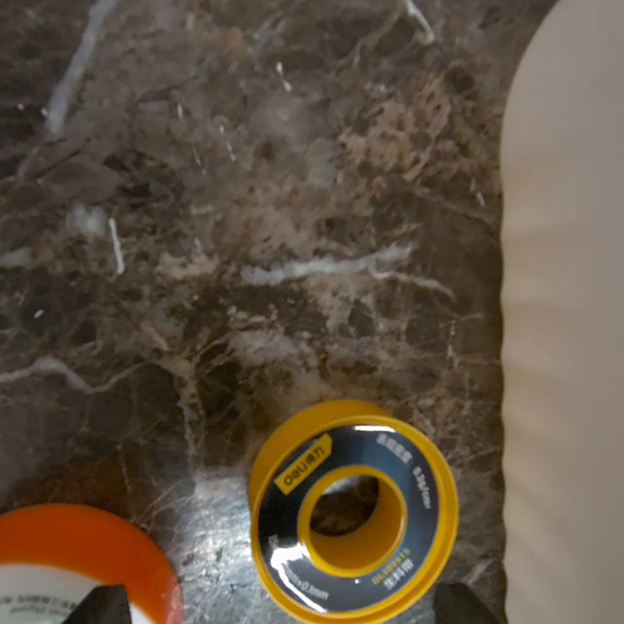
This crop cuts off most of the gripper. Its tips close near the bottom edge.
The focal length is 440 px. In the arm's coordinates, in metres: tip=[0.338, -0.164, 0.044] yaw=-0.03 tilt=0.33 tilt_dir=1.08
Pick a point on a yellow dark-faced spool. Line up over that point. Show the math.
Yellow dark-faced spool: at (345, 581)
Where the gripper would land: (269, 558)
Offset right in the image ≈ 0.020 m
Offset up in the image ≈ -0.008 m
Image right, in the arm's axes = (cos(yaw), sin(yaw)) = (cos(-0.03), sin(-0.03)) = (1.000, -0.030)
Image up, in the arm's axes = (-sin(yaw), cos(yaw)) = (0.030, 1.000)
Move = offset right × image right + offset up × image up = 0.020 × (1.000, -0.030) + (-0.008) × (0.030, 1.000) = (0.020, -0.009) m
Goal = tip + move = (0.338, -0.164) + (0.020, -0.009) = (0.358, -0.173) m
Distance to move = √(0.020² + (-0.009)²) = 0.022 m
Lined up before the move (within 0.02 m)? 0.022 ≥ 0.02, so no
